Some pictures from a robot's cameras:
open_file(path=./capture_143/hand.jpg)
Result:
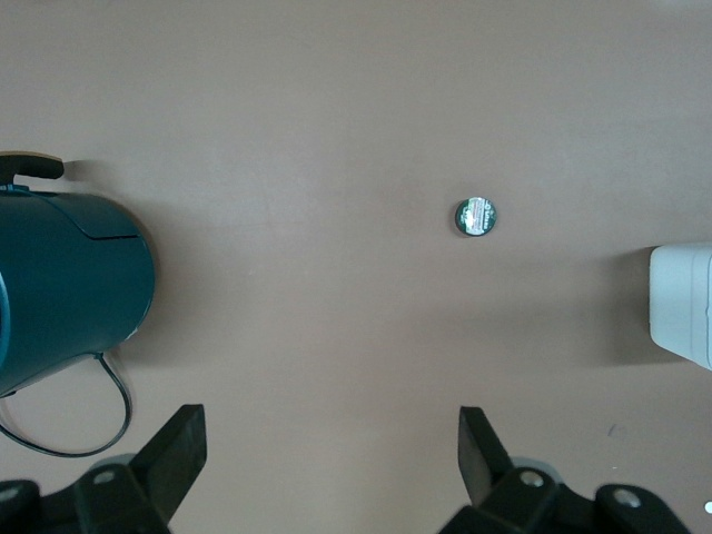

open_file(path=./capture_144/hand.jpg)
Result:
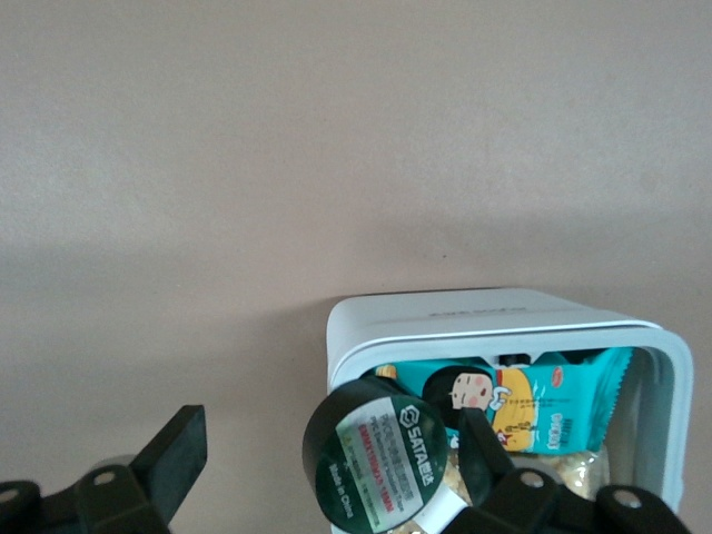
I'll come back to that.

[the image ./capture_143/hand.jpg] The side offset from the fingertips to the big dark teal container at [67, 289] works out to 29 cm left.
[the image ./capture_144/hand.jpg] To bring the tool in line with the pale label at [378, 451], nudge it right.
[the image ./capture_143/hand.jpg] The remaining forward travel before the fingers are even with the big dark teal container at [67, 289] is 28 cm.
